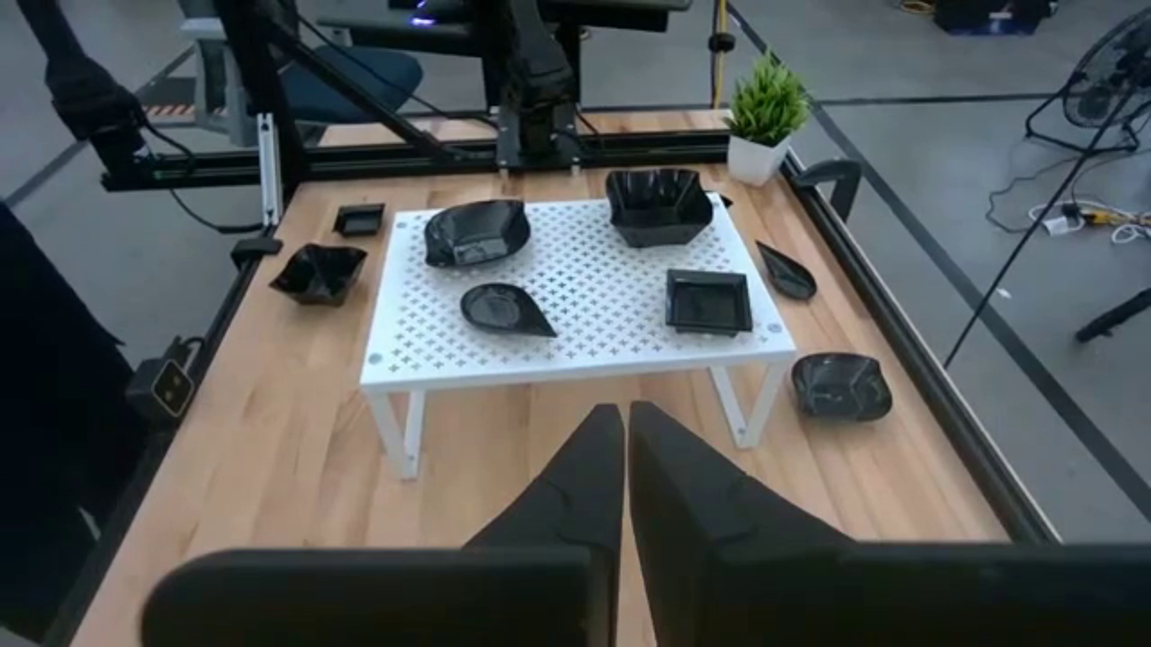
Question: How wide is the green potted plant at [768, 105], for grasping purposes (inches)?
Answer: 3.4in

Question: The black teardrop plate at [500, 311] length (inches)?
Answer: 2.5in

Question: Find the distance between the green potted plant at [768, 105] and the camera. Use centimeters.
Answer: 75.8cm

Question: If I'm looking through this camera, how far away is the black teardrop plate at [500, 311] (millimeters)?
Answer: 436mm

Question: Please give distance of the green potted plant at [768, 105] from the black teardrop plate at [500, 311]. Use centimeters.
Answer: 52.6cm

